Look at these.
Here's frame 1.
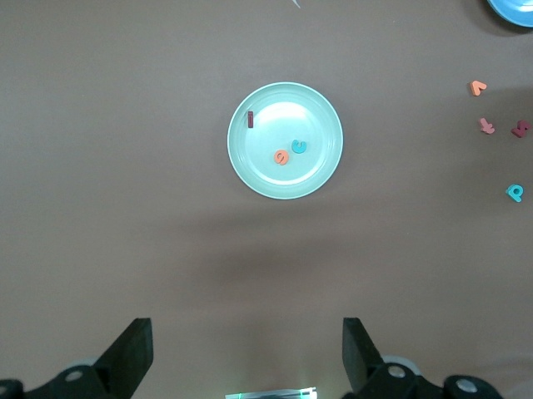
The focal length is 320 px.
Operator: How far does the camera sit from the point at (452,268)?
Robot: about 0.627 meters
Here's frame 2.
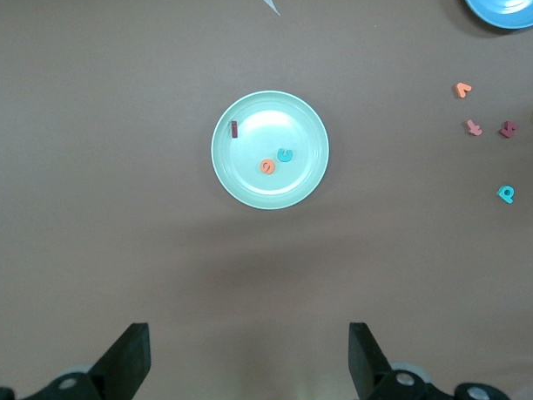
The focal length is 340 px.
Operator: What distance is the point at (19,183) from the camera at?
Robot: about 0.595 meters
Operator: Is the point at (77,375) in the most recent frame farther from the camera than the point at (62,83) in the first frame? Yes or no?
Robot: no
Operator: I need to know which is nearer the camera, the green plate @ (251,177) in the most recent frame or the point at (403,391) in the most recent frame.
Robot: the point at (403,391) in the most recent frame
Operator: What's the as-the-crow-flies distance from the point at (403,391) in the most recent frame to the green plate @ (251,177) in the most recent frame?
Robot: about 0.508 meters
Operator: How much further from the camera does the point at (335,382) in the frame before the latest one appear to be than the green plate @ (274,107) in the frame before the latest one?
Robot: about 0.119 meters
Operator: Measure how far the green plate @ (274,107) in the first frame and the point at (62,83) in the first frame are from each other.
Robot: about 0.367 meters
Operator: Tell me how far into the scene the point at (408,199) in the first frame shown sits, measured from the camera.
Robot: about 0.599 meters
